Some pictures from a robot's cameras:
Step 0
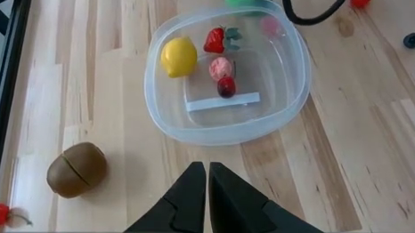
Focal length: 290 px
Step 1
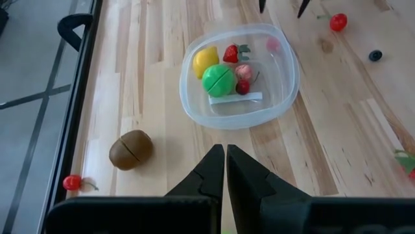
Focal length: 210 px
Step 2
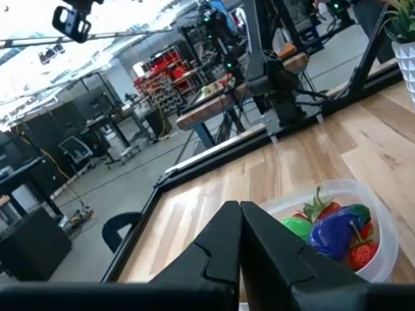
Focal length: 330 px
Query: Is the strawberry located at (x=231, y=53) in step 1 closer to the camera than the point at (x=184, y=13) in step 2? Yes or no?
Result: yes
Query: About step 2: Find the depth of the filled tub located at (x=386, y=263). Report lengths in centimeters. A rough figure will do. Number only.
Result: 26
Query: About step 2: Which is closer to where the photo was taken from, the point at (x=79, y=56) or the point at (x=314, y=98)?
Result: point at (x=314, y=98)
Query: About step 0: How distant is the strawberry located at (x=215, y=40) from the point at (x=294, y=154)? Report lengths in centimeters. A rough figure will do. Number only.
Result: 16
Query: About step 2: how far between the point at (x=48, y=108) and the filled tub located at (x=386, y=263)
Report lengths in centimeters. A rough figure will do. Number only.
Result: 588
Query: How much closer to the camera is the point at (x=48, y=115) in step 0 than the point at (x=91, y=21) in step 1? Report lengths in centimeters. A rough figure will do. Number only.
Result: 16
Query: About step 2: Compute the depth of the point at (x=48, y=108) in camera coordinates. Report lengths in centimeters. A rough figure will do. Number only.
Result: 540
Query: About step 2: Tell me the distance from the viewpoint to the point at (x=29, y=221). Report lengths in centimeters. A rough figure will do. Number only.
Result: 368
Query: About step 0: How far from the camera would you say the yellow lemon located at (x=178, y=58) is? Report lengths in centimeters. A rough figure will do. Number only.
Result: 34
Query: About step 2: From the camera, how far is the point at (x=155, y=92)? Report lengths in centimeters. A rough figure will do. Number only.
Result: 559
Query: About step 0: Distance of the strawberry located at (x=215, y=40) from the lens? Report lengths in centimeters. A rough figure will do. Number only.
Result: 35
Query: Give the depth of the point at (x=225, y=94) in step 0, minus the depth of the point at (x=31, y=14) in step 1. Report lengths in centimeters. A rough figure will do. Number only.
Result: -213
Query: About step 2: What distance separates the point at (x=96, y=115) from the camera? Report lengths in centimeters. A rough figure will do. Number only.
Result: 575
